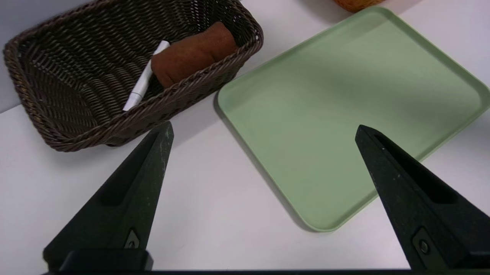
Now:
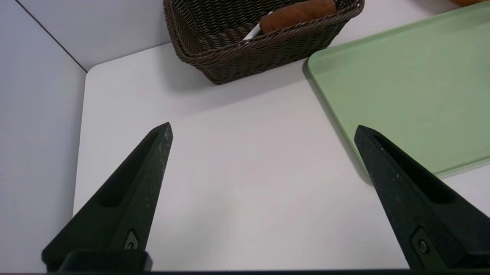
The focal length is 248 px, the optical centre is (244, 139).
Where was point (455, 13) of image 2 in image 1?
[347, 21]
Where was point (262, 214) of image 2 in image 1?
out of view
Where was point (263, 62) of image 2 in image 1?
[167, 111]
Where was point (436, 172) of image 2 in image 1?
[362, 199]
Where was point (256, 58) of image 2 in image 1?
[157, 112]
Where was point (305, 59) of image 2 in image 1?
[215, 94]
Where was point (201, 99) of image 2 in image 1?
[102, 169]
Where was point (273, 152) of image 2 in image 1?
[203, 220]
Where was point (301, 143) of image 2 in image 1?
[231, 200]
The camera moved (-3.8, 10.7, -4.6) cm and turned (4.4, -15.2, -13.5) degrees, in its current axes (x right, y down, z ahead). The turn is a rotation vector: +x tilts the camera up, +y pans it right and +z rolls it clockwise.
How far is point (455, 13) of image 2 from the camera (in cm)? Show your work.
Same point in image 1: (347, 21)
Lens distortion: small
Without the rotation = (347, 21) rotated by (-4.4, 15.2, 13.5) degrees = (459, 64)
Disparity in y = 64 - 13 = 51 px
Pixels from centre = 64 - 139 = -75 px
Depth = (focal length × move down - pixels from centre × move ahead) / disparity = (248 × 10.7 - (-75) × (-4.6)) / 51 = (2653.6 - 345) / 51 = 2308.6 / 51 = 45.3 cm
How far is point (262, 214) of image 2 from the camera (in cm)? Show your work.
Same point in image 1: out of view, so can't triangulate
Estimated depth ≈ 33.0 cm
